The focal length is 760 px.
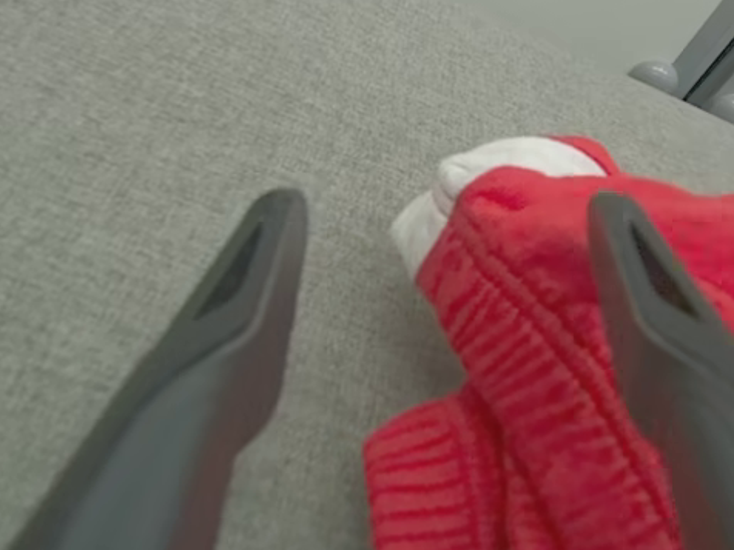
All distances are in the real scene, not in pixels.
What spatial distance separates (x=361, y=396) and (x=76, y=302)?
0.053 m

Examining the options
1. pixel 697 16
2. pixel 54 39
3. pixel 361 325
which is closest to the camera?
pixel 361 325

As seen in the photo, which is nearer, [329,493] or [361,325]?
[329,493]

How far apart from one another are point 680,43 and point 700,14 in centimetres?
2.9

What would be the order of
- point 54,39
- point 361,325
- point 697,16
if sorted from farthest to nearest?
point 697,16
point 54,39
point 361,325

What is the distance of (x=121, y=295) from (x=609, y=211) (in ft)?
0.302

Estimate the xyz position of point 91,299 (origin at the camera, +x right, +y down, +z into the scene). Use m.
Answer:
(-0.048, 0.004, 0.144)

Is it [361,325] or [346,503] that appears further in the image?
[361,325]

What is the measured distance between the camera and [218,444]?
0.082 m

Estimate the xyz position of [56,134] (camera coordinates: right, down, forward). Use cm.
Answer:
(-6.4, -2.9, 16.4)

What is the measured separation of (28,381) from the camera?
0.431ft

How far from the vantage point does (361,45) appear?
0.222m

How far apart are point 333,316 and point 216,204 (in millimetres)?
35

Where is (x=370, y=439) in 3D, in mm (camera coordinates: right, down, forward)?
(1, 29, 141)

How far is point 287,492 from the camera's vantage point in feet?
0.438

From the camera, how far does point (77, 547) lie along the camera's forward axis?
0.069 m

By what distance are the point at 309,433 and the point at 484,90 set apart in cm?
13.1

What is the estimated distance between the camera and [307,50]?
0.212 metres

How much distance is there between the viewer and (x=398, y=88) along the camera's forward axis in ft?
0.703

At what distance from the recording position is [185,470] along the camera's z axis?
76mm

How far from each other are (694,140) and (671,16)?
1.071 feet

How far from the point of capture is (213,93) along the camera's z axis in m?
0.188

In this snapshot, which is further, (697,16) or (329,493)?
(697,16)
